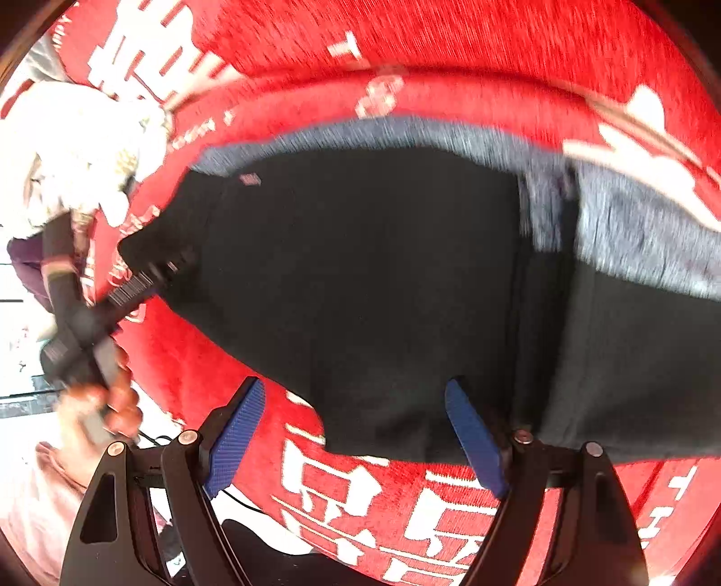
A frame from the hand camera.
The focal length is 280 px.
Prompt: Need to know if pixel (317,311) is further from the camera than pixel (426,349).
Response: Yep

Prompt: Depth-wise, which is further back, pixel (389,363) or pixel (168,381)? Answer in a sentence.
Response: For pixel (389,363) versus pixel (168,381), the deeper object is pixel (168,381).

Prompt: Where in the image can you see the black pants?
Response: (370,280)

